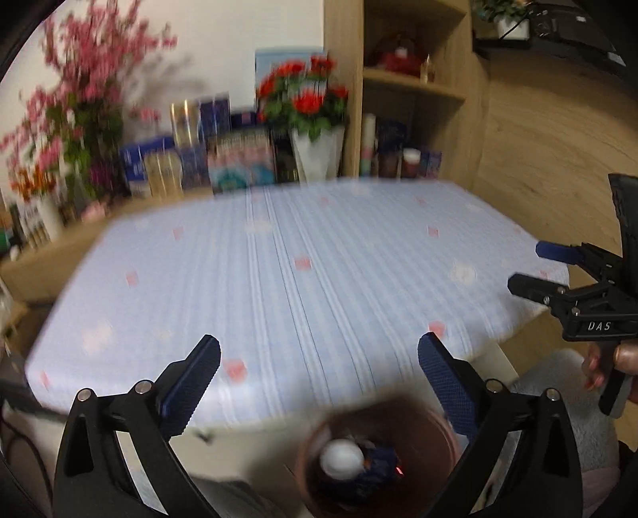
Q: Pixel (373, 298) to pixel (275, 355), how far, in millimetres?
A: 155 mm
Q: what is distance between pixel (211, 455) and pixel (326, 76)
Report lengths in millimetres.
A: 1136 mm
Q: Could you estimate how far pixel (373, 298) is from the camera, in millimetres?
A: 336 mm
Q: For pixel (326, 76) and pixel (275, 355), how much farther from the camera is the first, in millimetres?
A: 287 mm
